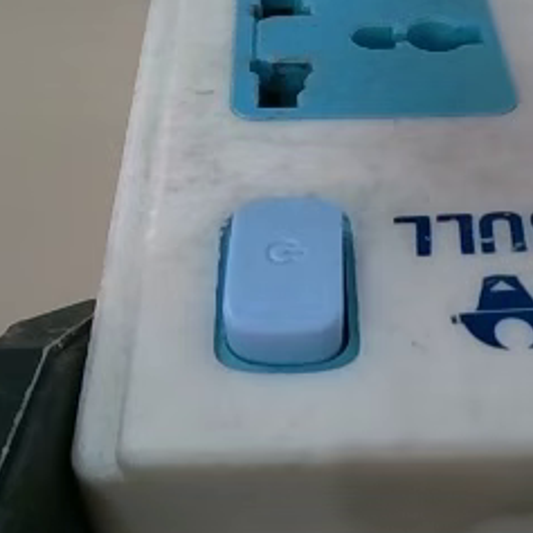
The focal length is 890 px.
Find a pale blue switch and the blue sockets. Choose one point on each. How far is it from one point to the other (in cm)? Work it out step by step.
Pale blue switch: pixel (282, 282), depth ≈ 7.5 cm
Blue sockets: pixel (378, 43), depth ≈ 10.9 cm
Offset in the image plane ≈ 3.0 cm
Depth offset = 10.9 - 7.5 = 3.4 cm
Total distance = sqrt(offset in the image plane^2 + depth offset^2) = sqrt(3.0^2 + 3.4^2) = 4.5 cm
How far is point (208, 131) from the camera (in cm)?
9.4
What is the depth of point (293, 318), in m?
0.073
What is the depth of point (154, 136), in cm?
9.4
